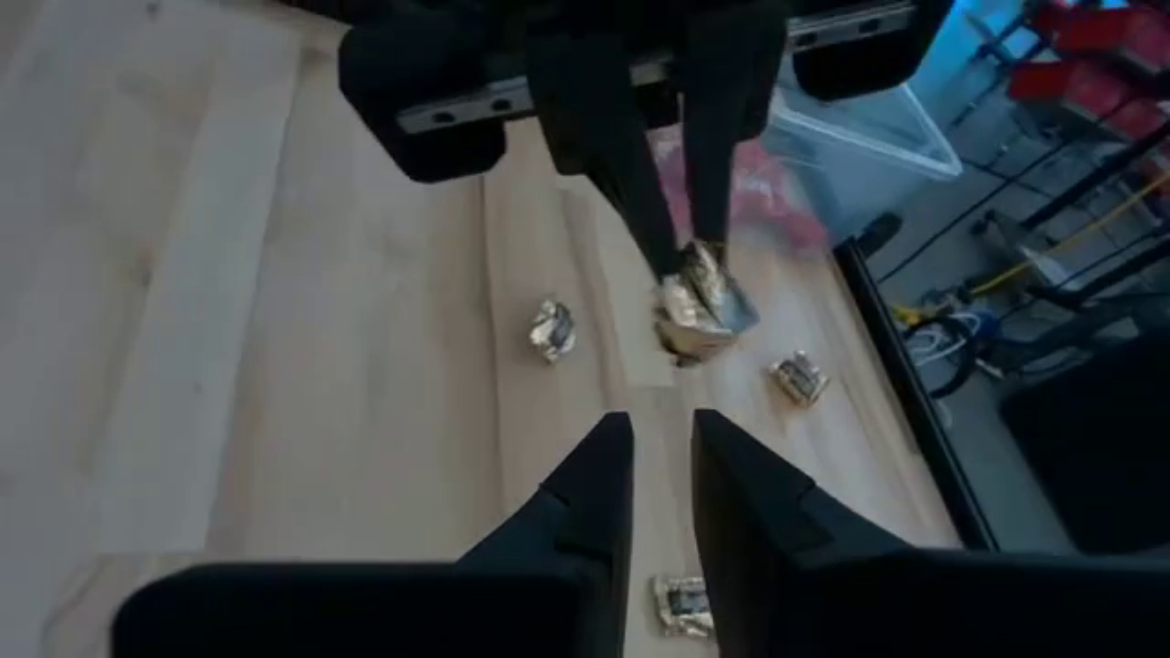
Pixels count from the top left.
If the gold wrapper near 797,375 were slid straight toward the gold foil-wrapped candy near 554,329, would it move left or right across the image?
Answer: Left.
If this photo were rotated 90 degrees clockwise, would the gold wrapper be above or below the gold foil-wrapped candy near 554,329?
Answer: Below.
